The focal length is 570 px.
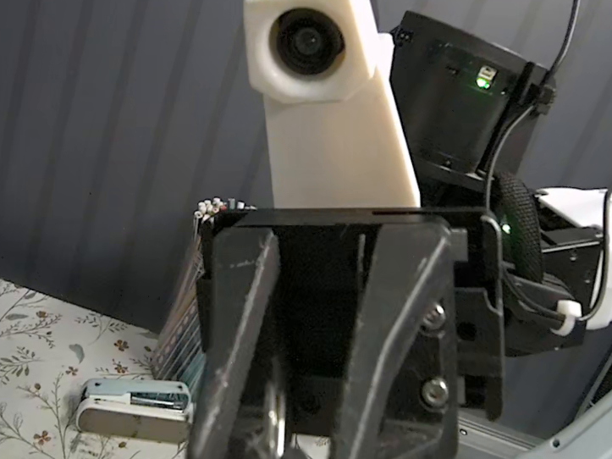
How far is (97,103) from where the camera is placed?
632mm

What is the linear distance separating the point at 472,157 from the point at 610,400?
0.895 feet

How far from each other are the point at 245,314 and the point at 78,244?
60.1cm

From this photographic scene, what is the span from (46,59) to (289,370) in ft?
1.810

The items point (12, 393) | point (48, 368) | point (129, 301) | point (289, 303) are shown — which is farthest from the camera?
point (129, 301)

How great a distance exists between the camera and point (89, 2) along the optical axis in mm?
591

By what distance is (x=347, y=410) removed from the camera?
133mm

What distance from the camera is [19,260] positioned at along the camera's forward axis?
0.705 m

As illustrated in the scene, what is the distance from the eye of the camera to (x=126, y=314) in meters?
0.732

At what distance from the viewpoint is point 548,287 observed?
0.285 metres

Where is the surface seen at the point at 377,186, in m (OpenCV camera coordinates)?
(0.024, -0.015, 0.201)

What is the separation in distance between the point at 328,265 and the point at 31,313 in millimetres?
539

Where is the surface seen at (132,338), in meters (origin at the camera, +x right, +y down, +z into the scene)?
(-0.199, 0.112, 0.655)

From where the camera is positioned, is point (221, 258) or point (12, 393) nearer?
point (221, 258)

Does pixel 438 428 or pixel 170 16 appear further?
pixel 170 16

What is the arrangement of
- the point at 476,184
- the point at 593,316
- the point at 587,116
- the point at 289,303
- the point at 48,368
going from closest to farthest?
the point at 289,303, the point at 476,184, the point at 593,316, the point at 48,368, the point at 587,116

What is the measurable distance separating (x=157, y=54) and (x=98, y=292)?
0.294 meters

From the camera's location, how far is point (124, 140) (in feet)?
2.127

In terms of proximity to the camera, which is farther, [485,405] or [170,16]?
[170,16]

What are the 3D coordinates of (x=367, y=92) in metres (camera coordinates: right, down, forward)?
(0.019, -0.041, 0.179)

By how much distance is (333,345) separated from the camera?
199mm

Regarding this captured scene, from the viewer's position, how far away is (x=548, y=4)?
598 millimetres

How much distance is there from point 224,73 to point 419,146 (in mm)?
419
